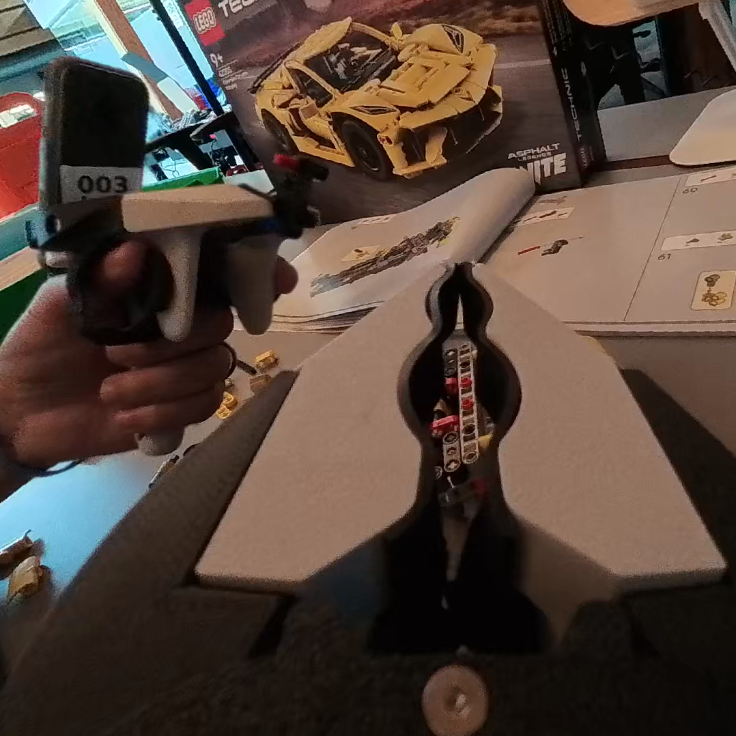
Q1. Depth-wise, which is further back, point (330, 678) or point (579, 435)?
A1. Point (579, 435).

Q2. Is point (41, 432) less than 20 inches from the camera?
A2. Yep.

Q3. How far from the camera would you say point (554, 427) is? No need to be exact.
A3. 3 inches.

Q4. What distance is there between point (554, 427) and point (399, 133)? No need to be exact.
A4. 19 inches.

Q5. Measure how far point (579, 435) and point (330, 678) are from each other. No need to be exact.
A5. 2 inches.

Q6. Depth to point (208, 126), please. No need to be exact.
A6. 48 inches.

